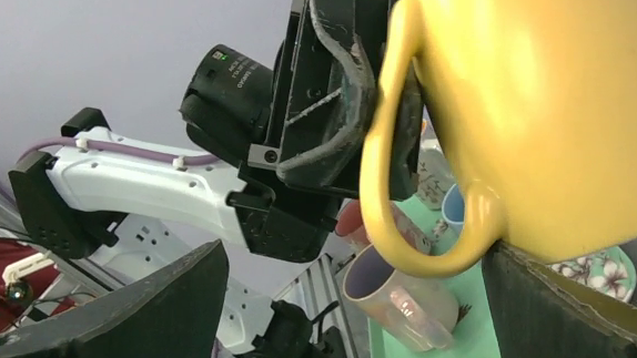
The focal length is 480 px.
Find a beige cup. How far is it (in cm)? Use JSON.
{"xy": [411, 304], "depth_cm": 48.3}
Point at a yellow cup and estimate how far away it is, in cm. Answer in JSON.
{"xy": [590, 146], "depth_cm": 11.8}
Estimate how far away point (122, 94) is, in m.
0.732
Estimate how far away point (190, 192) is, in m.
0.375
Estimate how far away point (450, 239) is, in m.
0.671
